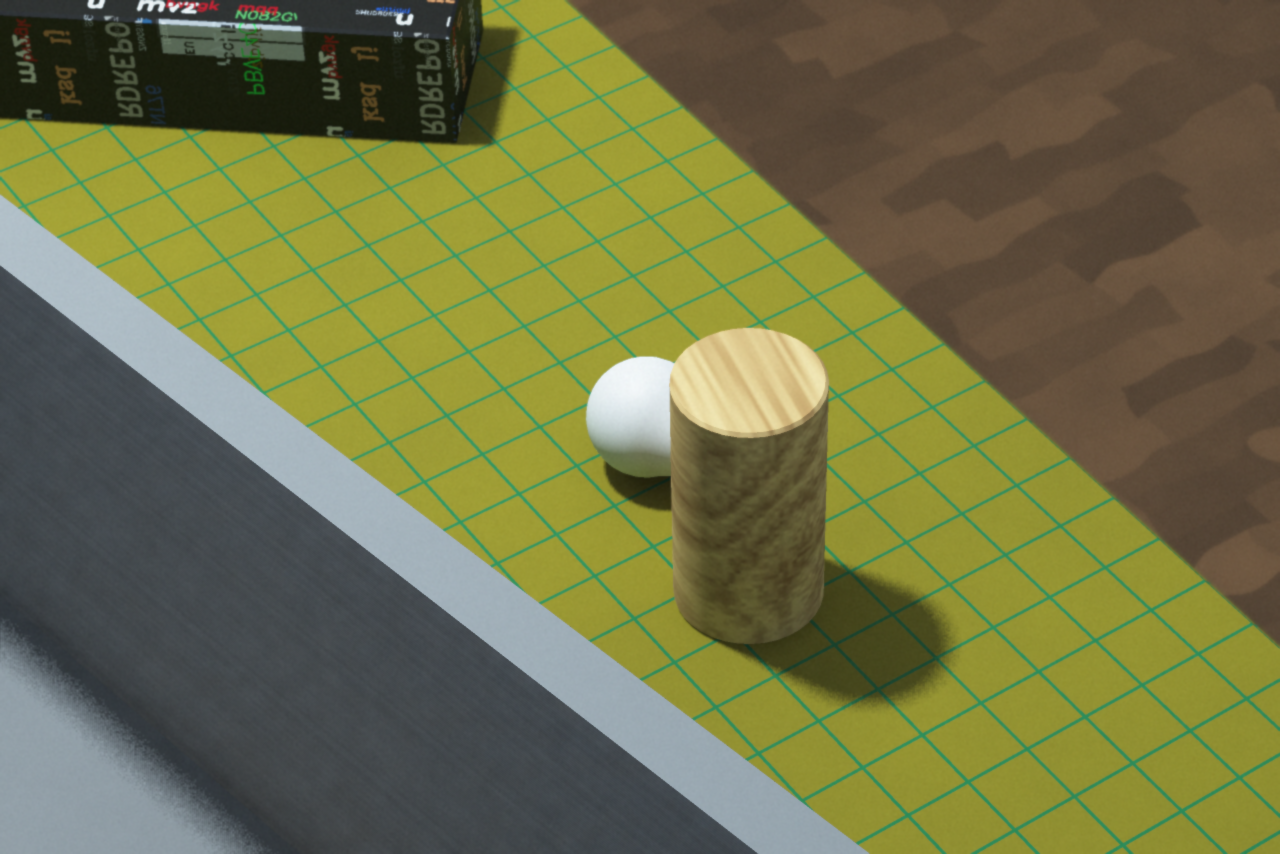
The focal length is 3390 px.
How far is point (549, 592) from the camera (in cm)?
76.2
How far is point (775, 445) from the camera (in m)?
0.707
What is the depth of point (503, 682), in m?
0.593
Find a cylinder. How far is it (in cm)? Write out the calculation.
Location: (748, 484)
Endpoints: (749, 328), (749, 643)
Size in pixels = 643 − 328 = 315 px
Physical size ≈ 7.2 cm
Distance = focal length × physical size / size in pixels = 3390 × 7.2 / 315 = 77.5 cm
